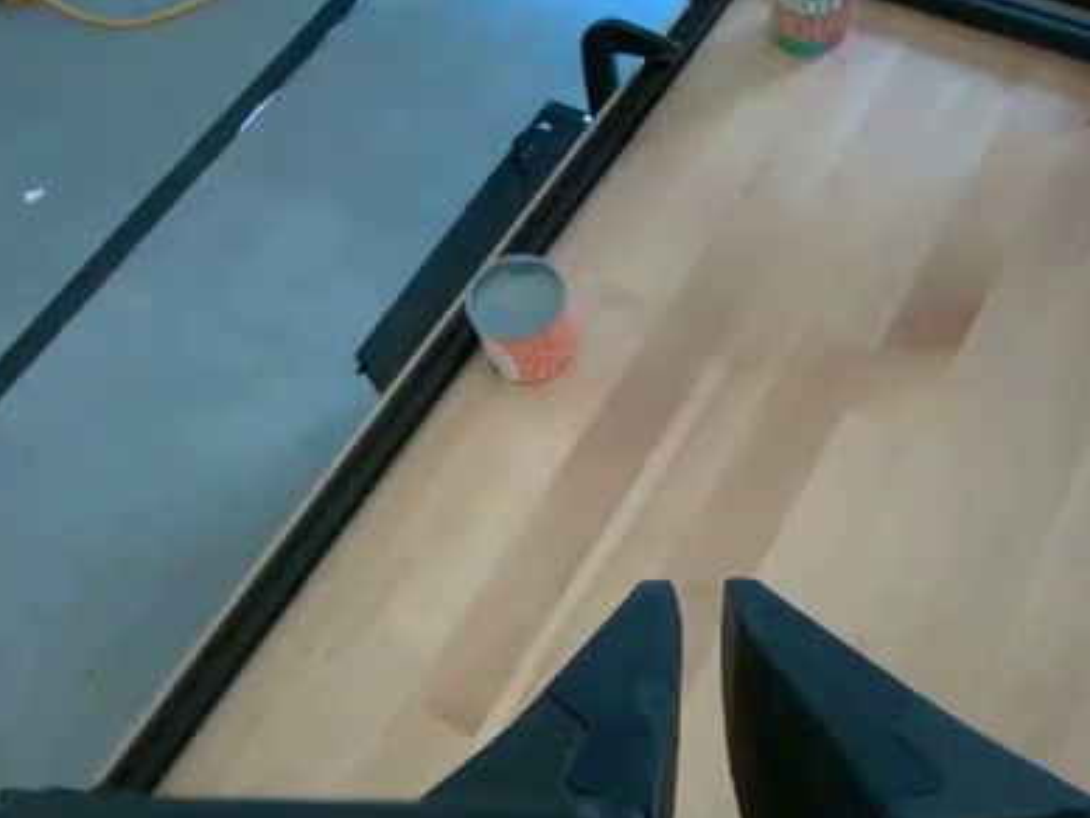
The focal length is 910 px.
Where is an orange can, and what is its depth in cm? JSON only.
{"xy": [516, 303], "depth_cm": 58.2}
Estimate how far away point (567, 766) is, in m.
0.062
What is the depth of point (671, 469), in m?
0.582
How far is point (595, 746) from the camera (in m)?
0.065
